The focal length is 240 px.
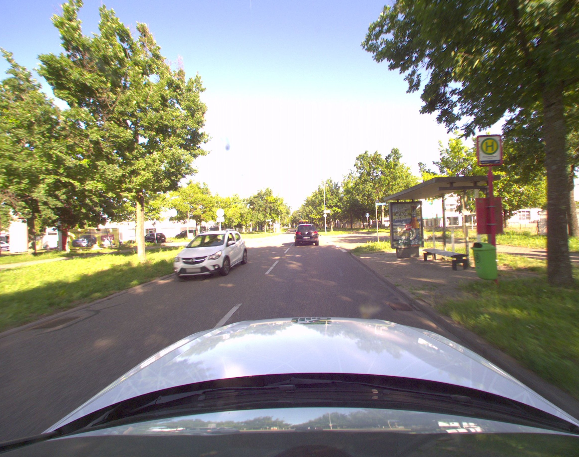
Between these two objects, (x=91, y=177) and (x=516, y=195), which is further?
(x=516, y=195)

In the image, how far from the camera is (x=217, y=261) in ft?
27.5

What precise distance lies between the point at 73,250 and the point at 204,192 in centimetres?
2328

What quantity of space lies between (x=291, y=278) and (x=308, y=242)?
10.8 metres

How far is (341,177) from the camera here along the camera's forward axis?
63.2 meters

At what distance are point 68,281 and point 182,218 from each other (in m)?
37.1

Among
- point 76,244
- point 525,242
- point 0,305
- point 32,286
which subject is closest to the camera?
point 0,305

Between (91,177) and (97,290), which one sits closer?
(97,290)

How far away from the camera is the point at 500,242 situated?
11548 millimetres

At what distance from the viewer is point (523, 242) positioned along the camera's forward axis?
10.6 metres

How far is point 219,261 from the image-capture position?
8.49 m

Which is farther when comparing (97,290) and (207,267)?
(207,267)

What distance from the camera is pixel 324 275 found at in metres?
7.62

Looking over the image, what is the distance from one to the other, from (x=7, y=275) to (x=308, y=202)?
4985 cm

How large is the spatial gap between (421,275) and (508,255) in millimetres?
4119

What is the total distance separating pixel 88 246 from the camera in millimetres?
21491

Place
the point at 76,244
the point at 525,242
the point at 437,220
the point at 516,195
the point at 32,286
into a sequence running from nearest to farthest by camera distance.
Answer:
the point at 32,286 → the point at 437,220 → the point at 525,242 → the point at 76,244 → the point at 516,195

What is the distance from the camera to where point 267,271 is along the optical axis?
859 centimetres

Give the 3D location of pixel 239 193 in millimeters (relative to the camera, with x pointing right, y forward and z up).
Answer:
(-13580, 68369, 9564)

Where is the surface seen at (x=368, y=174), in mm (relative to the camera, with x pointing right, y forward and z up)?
(13813, 41124, 9289)

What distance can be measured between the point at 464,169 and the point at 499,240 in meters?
8.89

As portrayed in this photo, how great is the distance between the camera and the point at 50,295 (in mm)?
6458

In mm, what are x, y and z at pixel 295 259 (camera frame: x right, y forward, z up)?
(305, 11044, -1402)
